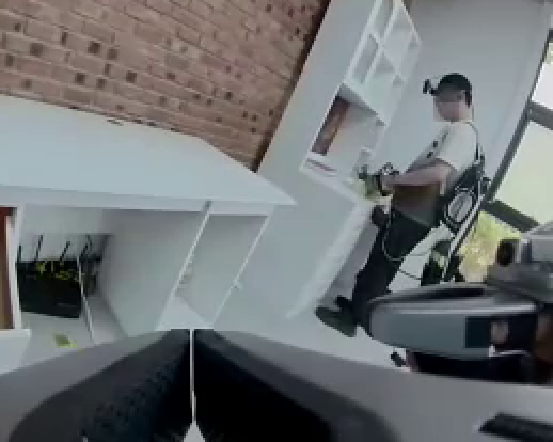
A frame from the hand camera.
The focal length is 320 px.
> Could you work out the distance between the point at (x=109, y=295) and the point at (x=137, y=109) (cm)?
Roughly 79.8 centimetres in a straight line.
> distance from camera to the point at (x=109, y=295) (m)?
Approximately 1.241 metres.
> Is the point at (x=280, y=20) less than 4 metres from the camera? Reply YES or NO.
YES
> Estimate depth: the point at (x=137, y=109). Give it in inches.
About 45.5 inches.
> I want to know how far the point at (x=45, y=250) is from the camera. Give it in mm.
Estimated at 1074 millimetres.
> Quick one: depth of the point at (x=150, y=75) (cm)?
The depth is 111.4 centimetres.
